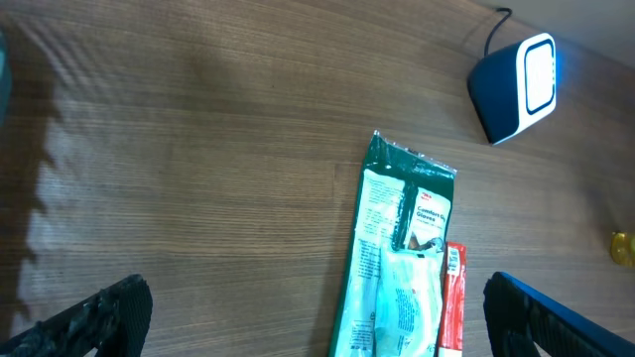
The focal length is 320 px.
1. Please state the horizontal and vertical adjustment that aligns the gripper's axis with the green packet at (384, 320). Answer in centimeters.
right: 6.5 centimetres, down: 19.2 centimetres
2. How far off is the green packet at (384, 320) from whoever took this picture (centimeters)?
about 31.6 centimetres
